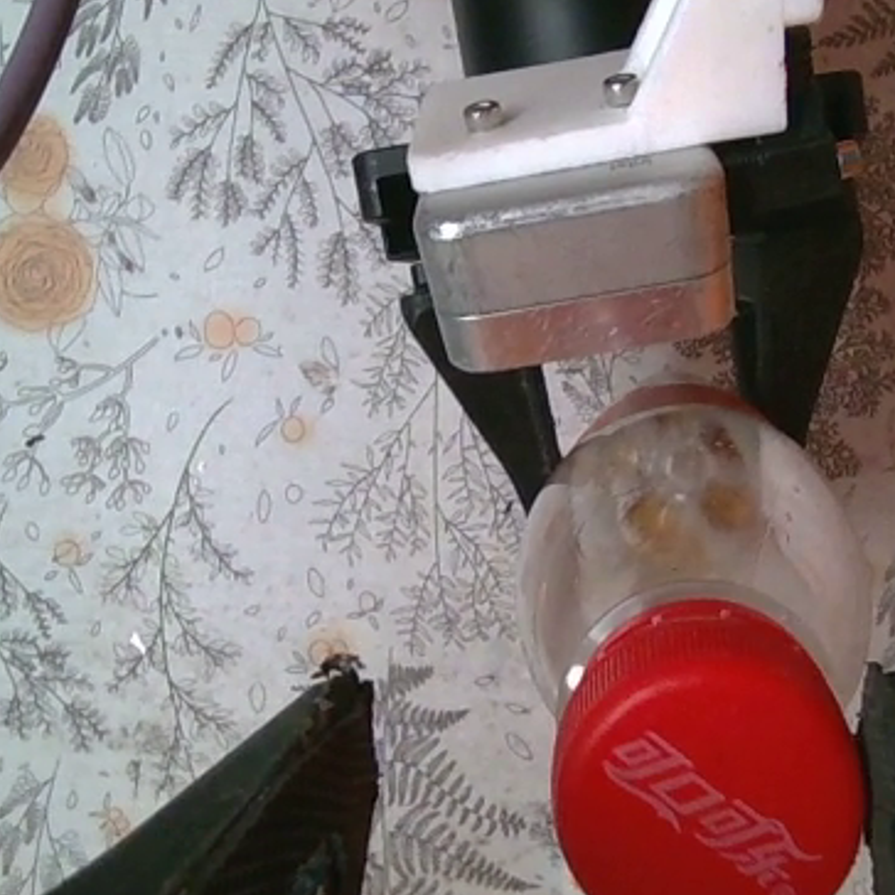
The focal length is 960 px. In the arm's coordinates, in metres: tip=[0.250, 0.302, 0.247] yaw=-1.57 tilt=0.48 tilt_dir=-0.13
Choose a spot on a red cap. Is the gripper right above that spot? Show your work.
Red cap: pixel (711, 790)
Going straight down, the gripper lands at: (611, 715)
Offset right in the image: about 0.008 m
Offset up in the image: about -0.005 m
Image right, in the arm's axes = (cos(yaw), sin(yaw)) = (cos(-1.57), sin(-1.57)) = (0.001, -1.000)
Image up, in the arm's axes = (-sin(yaw), cos(yaw)) = (1.000, 0.001)
Move = offset right * image right + offset up * image up = 0.008 * (0.001, -1.000) + (-0.005) * (1.000, 0.001) = (-0.005, -0.008) m
Goal = tip + move = (0.250, 0.302) + (-0.005, -0.008) = (0.245, 0.294) m
Length of the move = sqrt((-0.005)^2 + (-0.008)^2) = 0.009 m
Lined up (within 0.02 m)? 0.009 < 0.02, so yes
